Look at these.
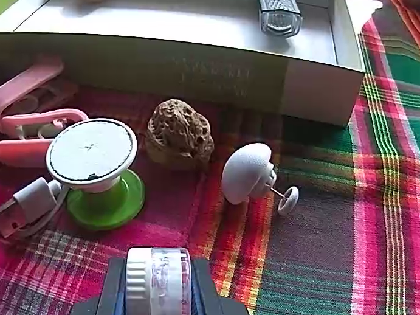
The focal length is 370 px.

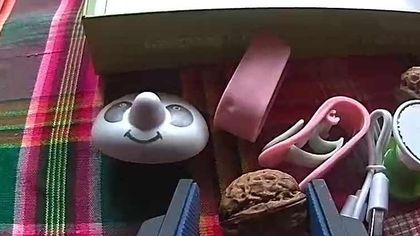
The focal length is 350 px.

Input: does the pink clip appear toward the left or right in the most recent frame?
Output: right
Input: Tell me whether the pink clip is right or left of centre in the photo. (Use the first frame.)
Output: left
